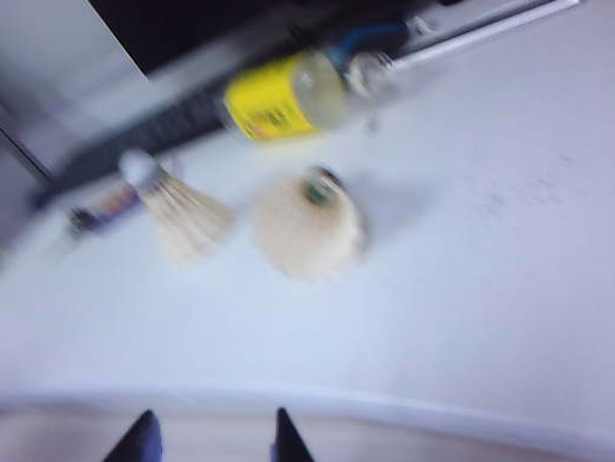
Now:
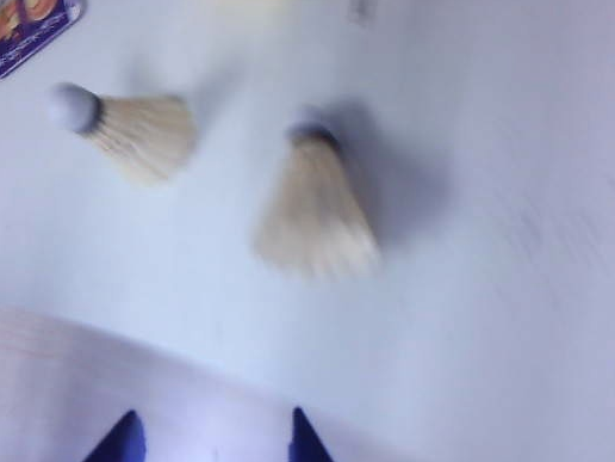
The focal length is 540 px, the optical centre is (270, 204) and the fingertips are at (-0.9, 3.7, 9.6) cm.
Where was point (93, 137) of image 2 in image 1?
[153, 197]
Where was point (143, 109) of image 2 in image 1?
[194, 193]
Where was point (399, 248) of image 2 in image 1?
[387, 243]
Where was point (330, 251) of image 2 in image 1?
[328, 250]
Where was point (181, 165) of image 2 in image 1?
[216, 242]
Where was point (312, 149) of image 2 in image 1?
[318, 180]
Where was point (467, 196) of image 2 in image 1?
[444, 197]
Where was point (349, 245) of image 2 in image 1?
[343, 241]
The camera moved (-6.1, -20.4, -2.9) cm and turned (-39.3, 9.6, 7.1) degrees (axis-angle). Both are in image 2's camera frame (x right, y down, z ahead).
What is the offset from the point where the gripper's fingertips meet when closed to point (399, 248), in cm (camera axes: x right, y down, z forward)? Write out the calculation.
Same point in image 1: (387, 243)
Lens distortion: small
Without the rotation = (387, 243) rotated by (39.3, -9.6, -7.1) degrees = (284, -185)
Parallax in y = -185 − 248 = -433 px
Pixels from centre = -185 − 204 = -389 px
Depth = (focal length × move down − pixels from centre × move ahead) ÷ parallax = (540 × (-20.4) − (-389) × (-2.9)) ÷ (-433) = (-11016 − 1128.1) ÷ (-433) = -12144.1 ÷ (-433) = 28.0 cm
Right of the camera = (x − centre x) × depth ÷ focal length = (399 − 270) × 28.0 ÷ 540 = 6.7 cm
Down from the camera = (y − centre y) × depth ÷ focal length = (248 − 204) × 28.0 ÷ 540 = 2.3 cm
From the fingertips = (right, down, depth) − fingertips = (6.7, 2.3, 28.0) − (-0.9, 3.7, 9.6) = (7.6, -1.4, 18.4) cm
Between the fingers? no
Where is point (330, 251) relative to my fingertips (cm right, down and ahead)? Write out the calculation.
Same point in image 1: (328, 250)
Lens distortion: small
Without the rotation = (328, 250) rotated by (39.3, -9.6, -7.1) degrees = (215, -169)
Parallax in y = -169 − 251 = -420 px
Pixels from centre = -169 − 204 = -373 px
Depth = (focal length × move down − pixels from centre × move ahead) ÷ parallax = (540 × (-20.4) − (-373) × (-2.9)) ÷ (-420) = (-11016 − 1081.7) ÷ (-420) = -12097.7 ÷ (-420) = 28.8 cm
Right of the camera = (x − centre x) × depth ÷ focal length = (330 − 270) × 28.8 ÷ 540 = 3.2 cm
Down from the camera = (y − centre y) × depth ÷ focal length = (251 − 204) × 28.8 ÷ 540 = 2.5 cm
From the fingertips = (right, down, depth) − fingertips = (3.2, 2.5, 28.8) − (-0.9, 3.7, 9.6) = (4.1, -1.2, 19.2) cm
Between the fingers? no
